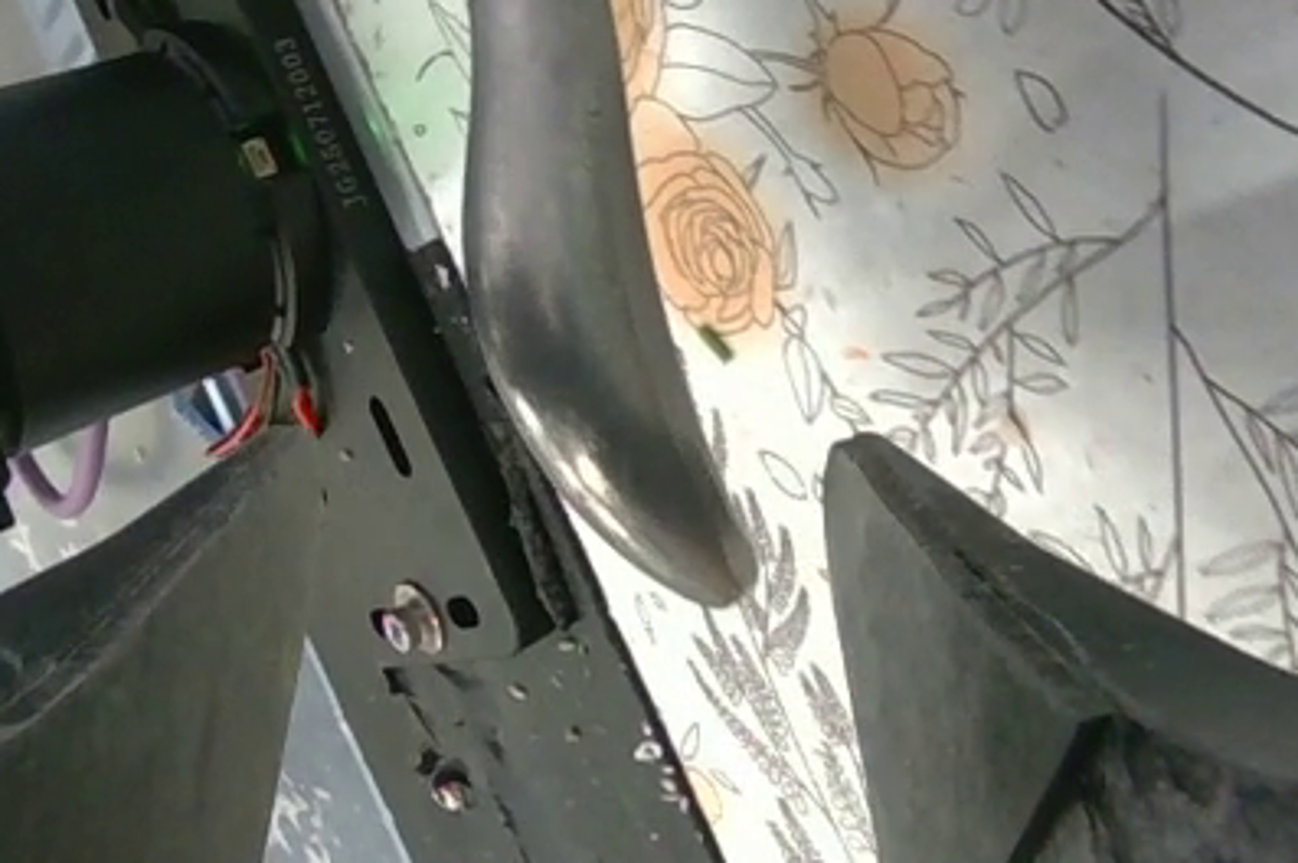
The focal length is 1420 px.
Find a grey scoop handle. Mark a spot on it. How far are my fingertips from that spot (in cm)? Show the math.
Where the fingertips would meet: at (571, 442), depth ≈ 14.9 cm
Grey scoop handle: at (550, 227), depth ≈ 14.4 cm
Ahead = object depth − fingertip depth = 14.4 − 14.9 = -0.5 cm
Right of the fingertips ≈ -0.2 cm
Down from the fingertips ≈ -2.2 cm
Straight-line distance = √(ahead² + right² + down²) = √((-0.5)² + (-0.2)² + (-2.2)²) = 2.3 cm
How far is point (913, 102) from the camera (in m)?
0.159
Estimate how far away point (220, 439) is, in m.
0.331
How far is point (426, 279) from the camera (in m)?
0.252
